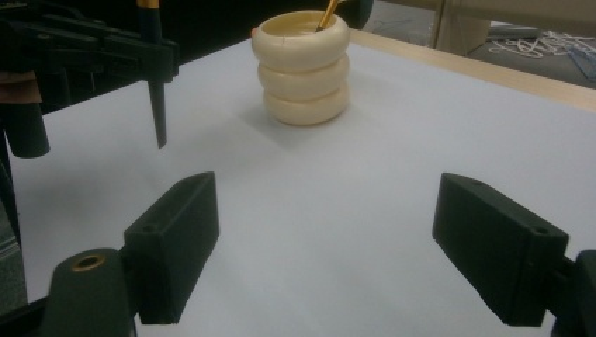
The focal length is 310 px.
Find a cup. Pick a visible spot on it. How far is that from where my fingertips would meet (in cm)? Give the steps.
Where the fingertips would meet: pixel (321, 186), depth ≈ 11.2 cm
Cup: pixel (301, 55), depth ≈ 28.8 cm
Forward = object depth - fingertip depth = 28.8 - 11.2 = 17.6 cm
Right of the fingertips ≈ -0.5 cm
Down from the fingertips ≈ -11.3 cm
Distance = √(forward² + right² + down²) = √(17.6² + (-0.5)² + (-11.3)²) = 20.9 cm
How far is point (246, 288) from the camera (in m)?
0.212
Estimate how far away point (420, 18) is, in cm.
235.7
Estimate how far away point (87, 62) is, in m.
0.187
